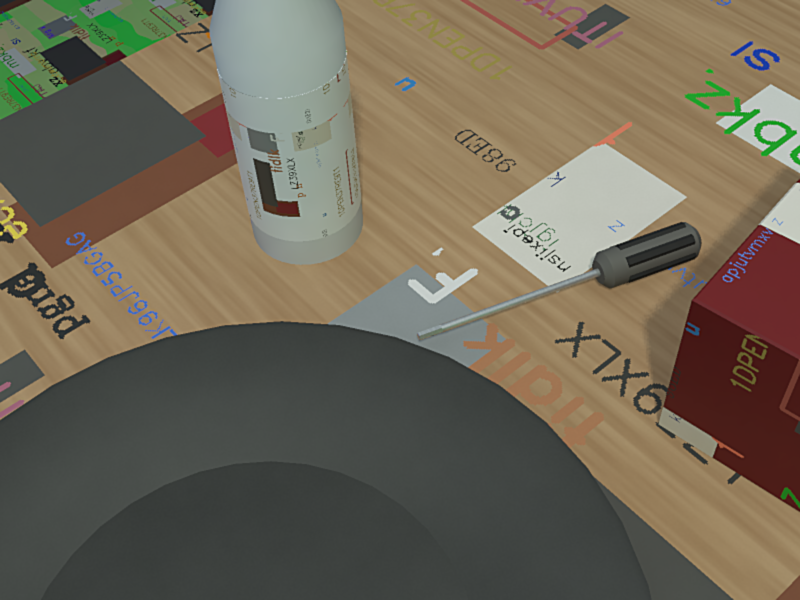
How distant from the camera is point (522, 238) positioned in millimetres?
459

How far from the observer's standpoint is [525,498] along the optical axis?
0.36m

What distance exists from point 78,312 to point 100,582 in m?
0.13

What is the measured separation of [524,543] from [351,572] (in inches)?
2.36

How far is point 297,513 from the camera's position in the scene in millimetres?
372

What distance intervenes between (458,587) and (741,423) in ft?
0.37

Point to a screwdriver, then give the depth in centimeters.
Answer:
(609, 268), 42.6 centimeters

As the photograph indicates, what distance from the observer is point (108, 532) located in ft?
1.22

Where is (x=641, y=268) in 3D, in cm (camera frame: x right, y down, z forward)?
(10.0, -1.3, 42.9)

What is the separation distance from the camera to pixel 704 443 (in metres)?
0.38

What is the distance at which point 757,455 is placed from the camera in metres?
0.36

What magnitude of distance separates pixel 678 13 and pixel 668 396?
26.8 cm

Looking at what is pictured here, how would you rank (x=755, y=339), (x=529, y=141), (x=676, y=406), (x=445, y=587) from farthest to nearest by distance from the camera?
(x=529, y=141) > (x=676, y=406) > (x=445, y=587) > (x=755, y=339)

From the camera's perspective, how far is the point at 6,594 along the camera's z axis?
354 mm

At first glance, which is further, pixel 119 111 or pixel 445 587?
pixel 119 111

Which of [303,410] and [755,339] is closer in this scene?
[755,339]

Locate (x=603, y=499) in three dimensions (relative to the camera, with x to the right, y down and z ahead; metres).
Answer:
(0.070, 0.068, 0.356)

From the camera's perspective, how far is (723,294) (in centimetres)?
33.7
